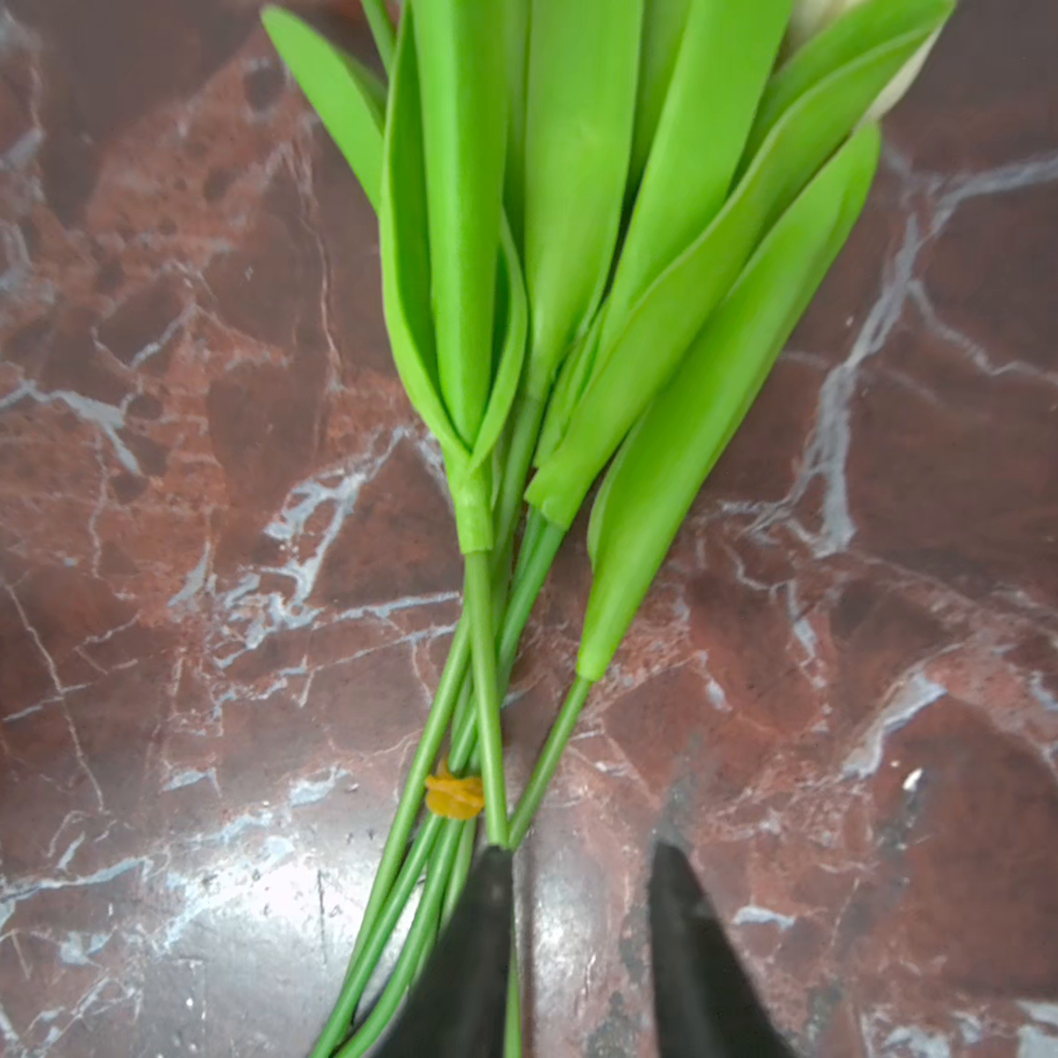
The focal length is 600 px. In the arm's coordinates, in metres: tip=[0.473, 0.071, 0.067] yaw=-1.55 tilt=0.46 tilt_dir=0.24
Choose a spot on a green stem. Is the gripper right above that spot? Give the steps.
Green stem: at (581, 685)
Going straight down, the gripper lands at: (592, 740)
Error right in the picture ≈ -0.002 m
Error up in the picture ≈ 0.016 m
Picture right, in the arm's axes = (cos(yaw), sin(yaw)) = (cos(-1.55), sin(-1.55)) = (0.021, -1.000)
Picture up, in the arm's axes = (-sin(yaw), cos(yaw)) = (1.000, 0.021)
Move = error right × picture right + error up × picture up = -0.002 × (0.021, -1.000) + 0.016 × (1.000, 0.021) = (0.016, 0.002) m
Target = tip + move = (0.473, 0.071) + (0.016, 0.002) = (0.489, 0.073) m
Length of the move = √(0.016² + 0.002²) = 0.016 m
Lined up (within 0.02 m)? 0.016 < 0.02, so yes
